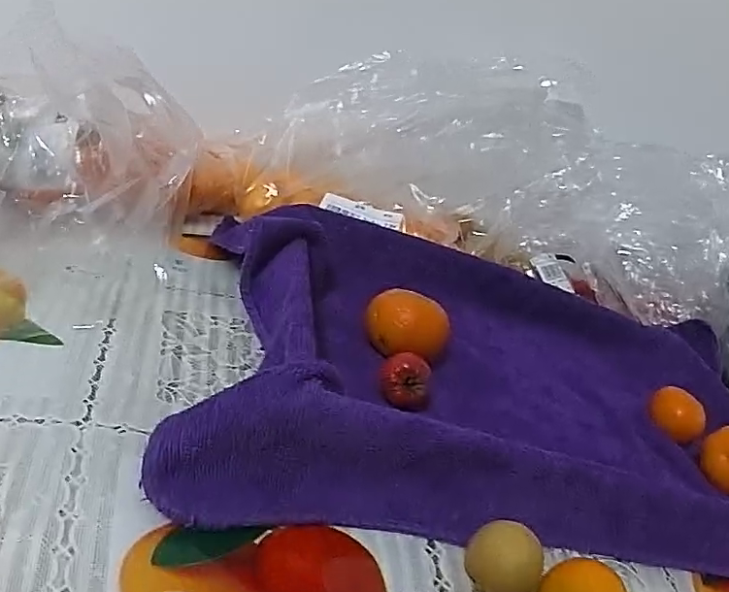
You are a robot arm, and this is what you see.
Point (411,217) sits 43cm from the camera.
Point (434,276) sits 39cm from the camera.
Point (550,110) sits 52cm from the camera.
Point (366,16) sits 46cm from the camera.
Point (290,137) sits 43cm from the camera.
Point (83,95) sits 31cm from the camera.
